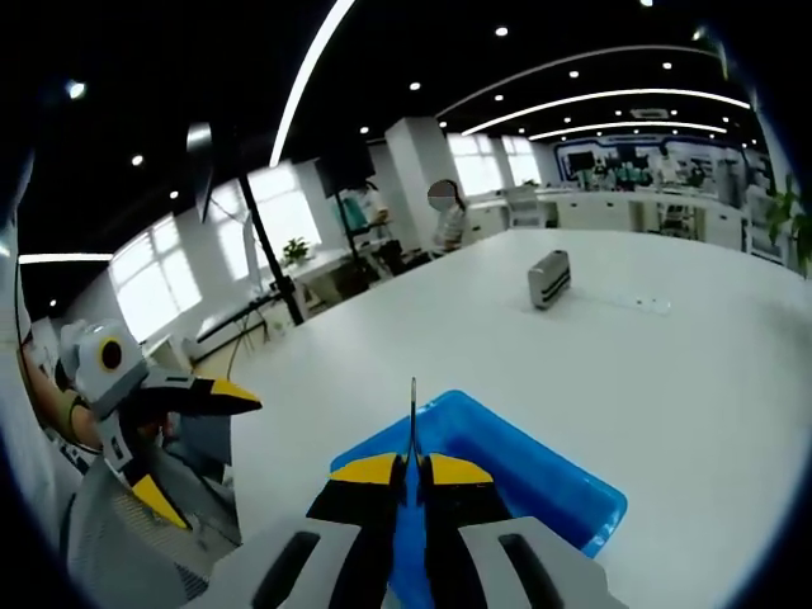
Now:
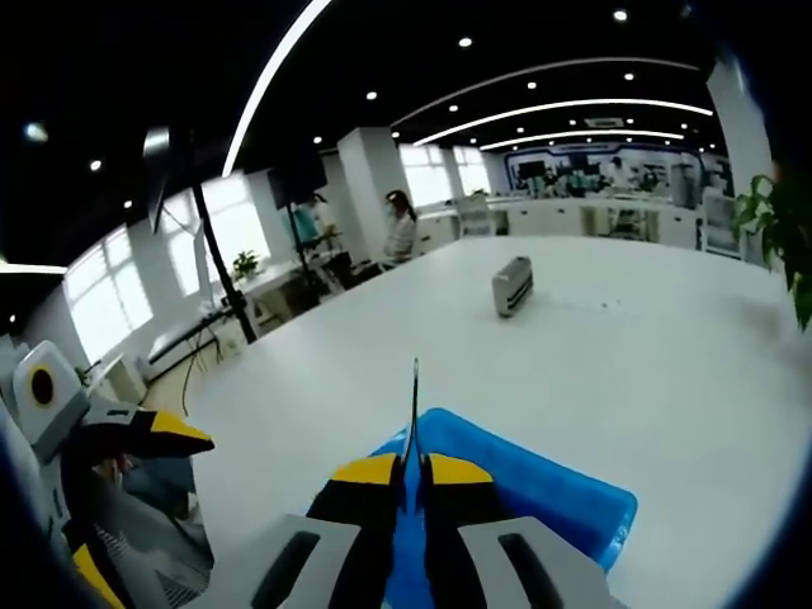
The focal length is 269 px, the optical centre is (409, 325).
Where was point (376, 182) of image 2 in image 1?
[425, 171]
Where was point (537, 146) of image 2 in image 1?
[585, 137]
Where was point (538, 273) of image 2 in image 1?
[575, 268]
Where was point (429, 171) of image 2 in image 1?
[479, 161]
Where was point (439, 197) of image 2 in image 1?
[490, 187]
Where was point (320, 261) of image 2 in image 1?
[370, 249]
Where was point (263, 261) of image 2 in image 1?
[313, 248]
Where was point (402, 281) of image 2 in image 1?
[443, 271]
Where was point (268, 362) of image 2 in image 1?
[311, 345]
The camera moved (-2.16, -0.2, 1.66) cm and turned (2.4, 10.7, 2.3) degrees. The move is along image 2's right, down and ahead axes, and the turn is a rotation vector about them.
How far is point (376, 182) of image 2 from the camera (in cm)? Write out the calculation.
Same point in image 1: (425, 171)
Lens distortion: too large to triangulate
Depth by eye ≈ 365.3 cm
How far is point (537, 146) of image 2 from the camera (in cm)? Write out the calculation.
Same point in image 1: (585, 137)
Lens distortion: too large to triangulate
Depth by eye ≈ 488.5 cm
